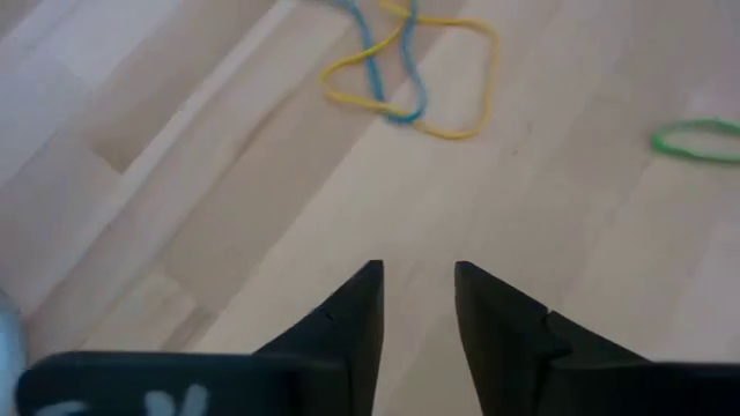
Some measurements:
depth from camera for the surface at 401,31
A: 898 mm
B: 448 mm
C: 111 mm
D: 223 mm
D
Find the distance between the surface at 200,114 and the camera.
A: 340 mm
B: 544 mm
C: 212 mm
C
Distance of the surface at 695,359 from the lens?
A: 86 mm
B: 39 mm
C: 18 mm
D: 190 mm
D
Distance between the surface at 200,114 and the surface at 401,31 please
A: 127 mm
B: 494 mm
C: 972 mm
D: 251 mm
A
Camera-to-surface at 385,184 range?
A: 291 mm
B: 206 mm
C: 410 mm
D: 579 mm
B
